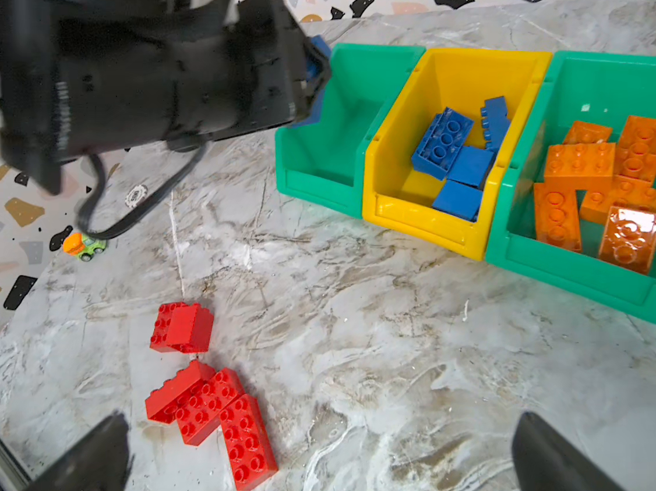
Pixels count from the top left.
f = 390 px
Query: What is the forward (approach-axis) distance from the jaw tips to the loose red bricks near column 218, row 410?
Result: 0.185 metres
Query: Is the loose red bricks near column 218, row 410 to the gripper's left or to its right?
Result: left
